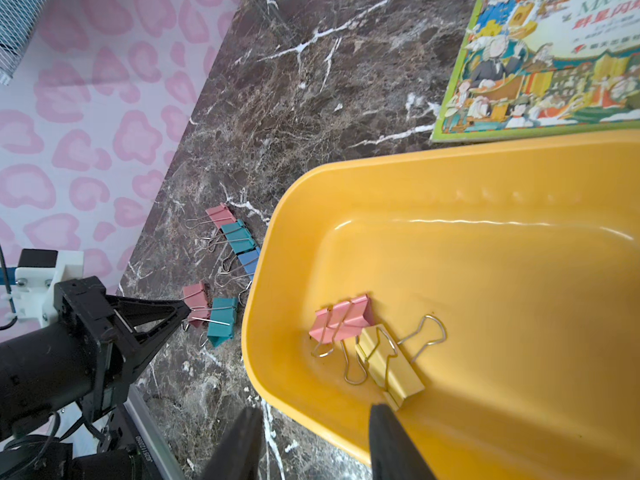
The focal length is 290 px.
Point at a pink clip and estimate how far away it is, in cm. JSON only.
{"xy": [194, 297], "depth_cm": 37.0}
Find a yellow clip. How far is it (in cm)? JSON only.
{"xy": [389, 369], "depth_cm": 19.5}
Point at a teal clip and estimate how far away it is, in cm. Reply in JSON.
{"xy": [223, 309], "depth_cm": 33.2}
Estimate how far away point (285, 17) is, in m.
0.451
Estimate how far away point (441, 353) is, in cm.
19.5
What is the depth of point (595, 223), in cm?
16.6
